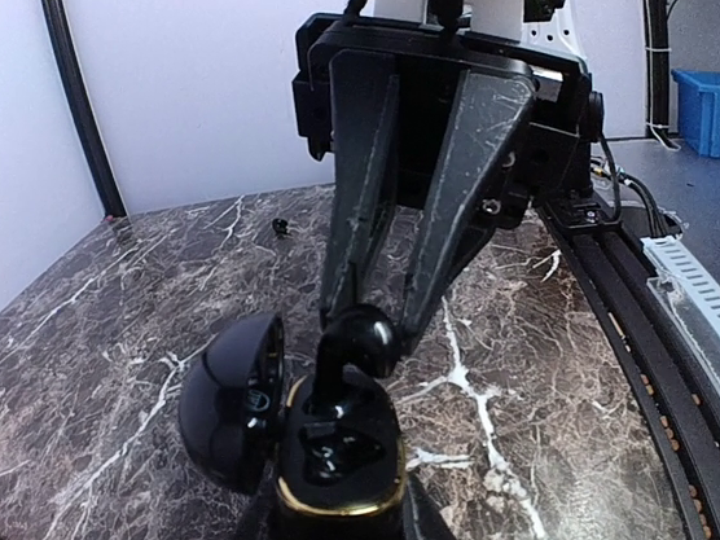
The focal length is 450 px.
How far into the scene is point 126,259, counting from the camera? Use cm. Roughly is fine. Answer: about 55 centimeters
Give me the range from the camera to point 78,174. Use cm. Roughly is fine. Answer: about 70 centimeters
what is distance of point 231,413 to the camera
Use cm. Roughly is fine. Answer: about 7 centimeters
What's the distance to point 338,44 from the camera position? Use cm. Roughly is fine. Answer: about 12 centimeters
Could you estimate how far point 40,38 is from the camera? Use cm. Roughly is fine. Answer: about 58 centimeters
